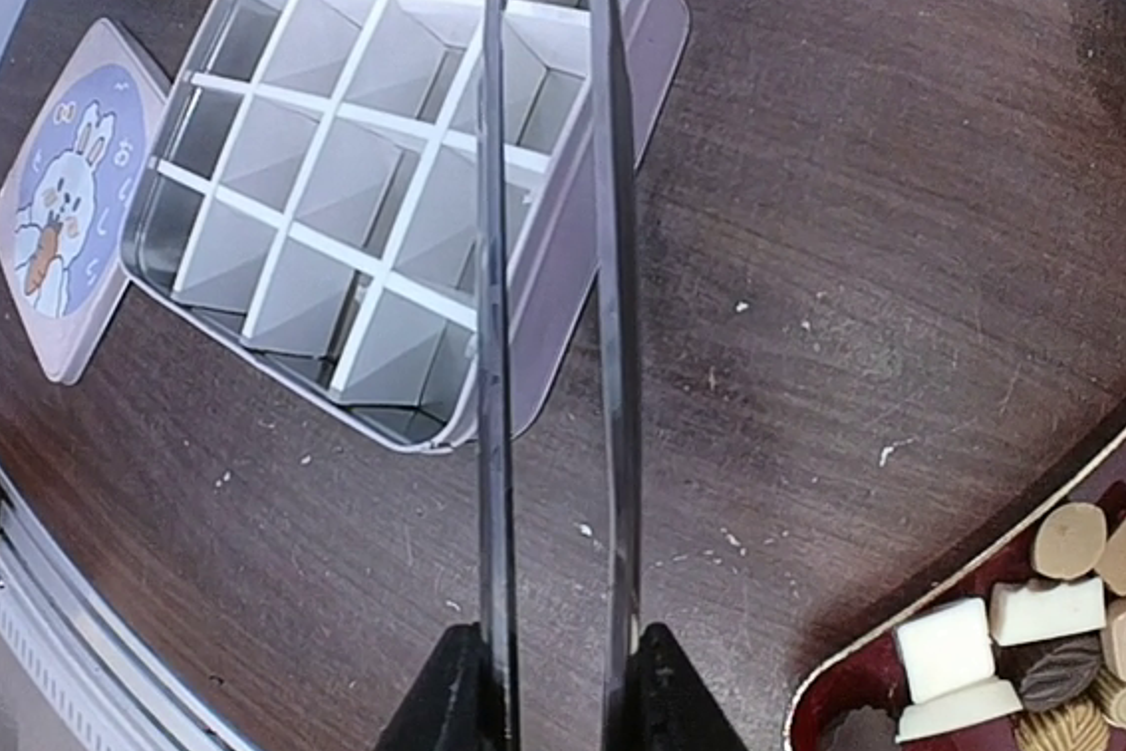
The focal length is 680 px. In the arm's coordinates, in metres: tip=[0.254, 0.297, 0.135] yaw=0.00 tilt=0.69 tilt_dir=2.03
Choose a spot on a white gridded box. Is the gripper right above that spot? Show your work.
White gridded box: at (302, 221)
Where the gripper would land: (691, 525)
Offset right in the image ≈ -0.115 m
Offset up in the image ≈ 0.102 m
Image right, in the arm's axes = (cos(yaw), sin(yaw)) = (cos(0.00), sin(0.00)) = (1.000, 0.000)
Image up, in the arm's axes = (-sin(yaw), cos(yaw)) = (0.000, 1.000)
Move = offset right × image right + offset up × image up = -0.115 × (1.000, 0.000) + 0.102 × (0.000, 1.000) = (-0.115, 0.102) m
New position = tip + move = (0.254, 0.297) + (-0.115, 0.102) = (0.139, 0.399) m
Distance to move = √((-0.115)² + 0.102²) = 0.154 m
Lined up (within 0.02 m)? 0.154 ≥ 0.02, so no
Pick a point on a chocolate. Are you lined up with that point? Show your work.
Chocolate: at (1051, 672)
Where the gripper would land: (691, 525)
Offset right in the image ≈ 0.119 m
Offset up in the image ≈ -0.054 m
Image right, in the arm's axes = (cos(yaw), sin(yaw)) = (cos(0.00), sin(0.00)) = (1.000, 0.000)
Image up, in the arm's axes = (-sin(yaw), cos(yaw)) = (0.000, 1.000)
Move = offset right × image right + offset up × image up = 0.119 × (1.000, 0.000) + (-0.054) × (0.000, 1.000) = (0.119, -0.054) m
New position = tip + move = (0.254, 0.297) + (0.119, -0.054) = (0.373, 0.243) m
Distance to move = √(0.119² + (-0.054)²) = 0.131 m
Lined up (within 0.02 m)? 0.131 ≥ 0.02, so no
